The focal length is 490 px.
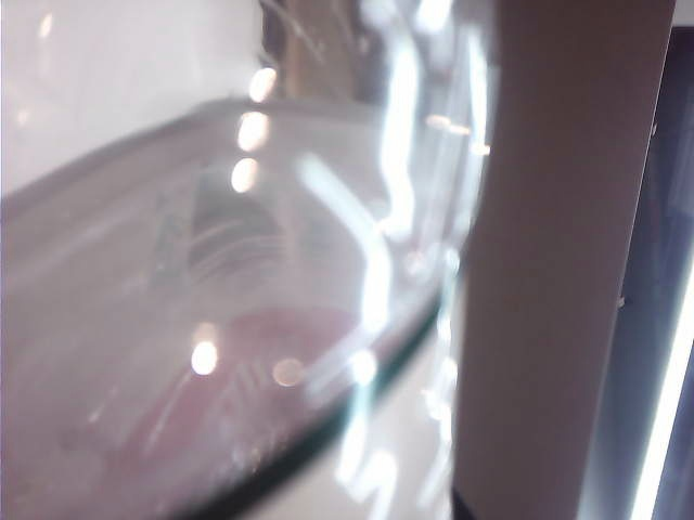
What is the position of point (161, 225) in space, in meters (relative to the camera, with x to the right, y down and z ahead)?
(-0.136, -0.023, 0.350)

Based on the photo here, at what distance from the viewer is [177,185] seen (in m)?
0.368

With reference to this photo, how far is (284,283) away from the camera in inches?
15.78

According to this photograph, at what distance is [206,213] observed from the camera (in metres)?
0.377

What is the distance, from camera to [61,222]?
12.35 inches

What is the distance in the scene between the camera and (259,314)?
372 millimetres

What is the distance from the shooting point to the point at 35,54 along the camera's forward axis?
0.974 ft

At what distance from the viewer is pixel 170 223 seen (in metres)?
0.356

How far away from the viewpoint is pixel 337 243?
1.461 ft

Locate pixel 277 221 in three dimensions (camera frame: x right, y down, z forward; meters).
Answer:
(-0.064, -0.031, 0.414)

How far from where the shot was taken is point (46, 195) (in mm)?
311

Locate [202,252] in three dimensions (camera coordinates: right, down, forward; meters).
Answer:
(-0.111, -0.004, 0.363)
